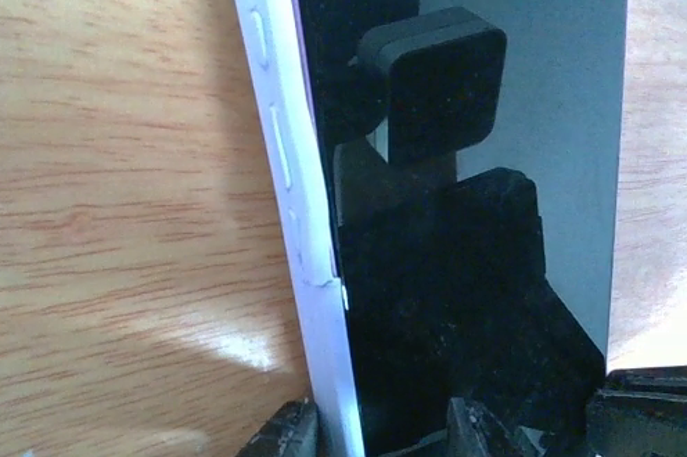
**Question:** How far must the jaws travel forward to reach the level of the phone at (436, 50)? Use centimetres.
**Answer:** Approximately 1.9 centimeters.

**Question:** how much to nudge the hand left or right for the phone at (436, 50)
Use centimetres.
**Answer:** Right 0.8 centimeters.

